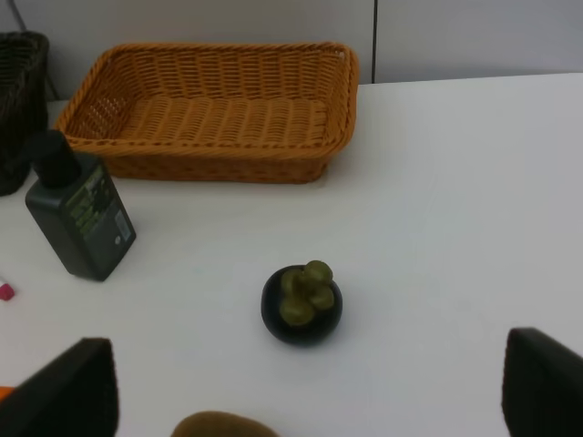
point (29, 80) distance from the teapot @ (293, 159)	not found
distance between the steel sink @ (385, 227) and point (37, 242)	not in view
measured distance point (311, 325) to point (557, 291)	20.6 cm
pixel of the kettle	not in view
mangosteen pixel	(301, 305)
